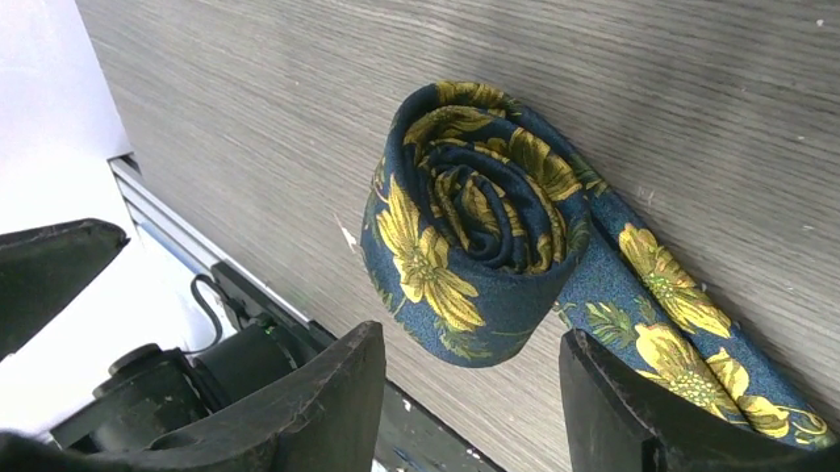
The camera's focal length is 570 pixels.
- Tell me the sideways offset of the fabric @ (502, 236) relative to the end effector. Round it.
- 0.01 metres to the right.
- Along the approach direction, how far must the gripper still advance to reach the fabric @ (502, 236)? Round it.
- 0.03 metres.
